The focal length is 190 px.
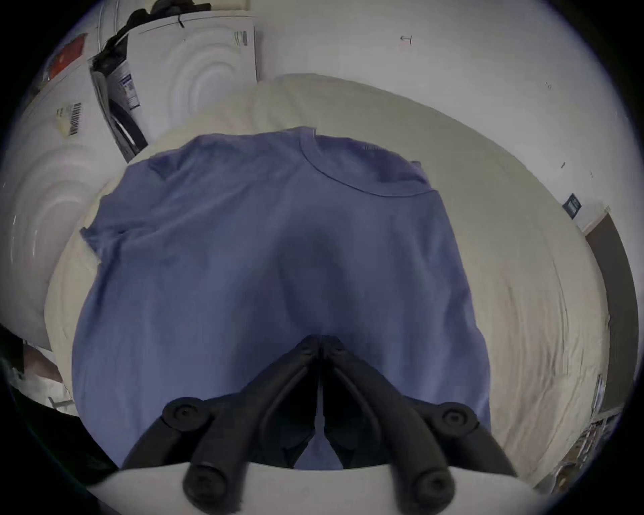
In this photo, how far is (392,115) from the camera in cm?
32.4

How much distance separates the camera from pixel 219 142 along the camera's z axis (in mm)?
180

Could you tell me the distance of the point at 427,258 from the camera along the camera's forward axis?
136 millimetres

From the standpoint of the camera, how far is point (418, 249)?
0.14 m

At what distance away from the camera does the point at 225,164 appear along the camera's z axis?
17.0cm

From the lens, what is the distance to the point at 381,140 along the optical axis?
241 mm

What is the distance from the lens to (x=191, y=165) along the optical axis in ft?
0.55

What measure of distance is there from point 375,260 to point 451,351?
0.312 ft

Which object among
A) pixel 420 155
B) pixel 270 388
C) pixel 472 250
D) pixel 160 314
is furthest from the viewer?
pixel 420 155

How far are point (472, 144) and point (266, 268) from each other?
0.60m

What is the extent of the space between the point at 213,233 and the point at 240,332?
80 millimetres

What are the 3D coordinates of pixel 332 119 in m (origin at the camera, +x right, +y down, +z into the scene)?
(0.016, -0.232, 0.265)

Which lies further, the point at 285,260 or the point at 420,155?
the point at 420,155

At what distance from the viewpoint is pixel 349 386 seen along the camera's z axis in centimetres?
6.5

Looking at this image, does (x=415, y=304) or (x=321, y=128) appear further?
(x=321, y=128)

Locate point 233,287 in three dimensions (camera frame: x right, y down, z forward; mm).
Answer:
(-62, 20, 122)

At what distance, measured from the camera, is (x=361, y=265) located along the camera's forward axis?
0.437ft

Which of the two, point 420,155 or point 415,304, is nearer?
point 415,304

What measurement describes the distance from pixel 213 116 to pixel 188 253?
1.109 ft

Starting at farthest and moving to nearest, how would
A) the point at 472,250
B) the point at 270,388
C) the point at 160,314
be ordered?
the point at 472,250, the point at 160,314, the point at 270,388

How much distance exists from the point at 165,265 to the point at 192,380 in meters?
0.09

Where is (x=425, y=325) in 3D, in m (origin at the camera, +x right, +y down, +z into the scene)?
(0.073, 0.048, 0.117)

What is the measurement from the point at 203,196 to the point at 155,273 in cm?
8.2
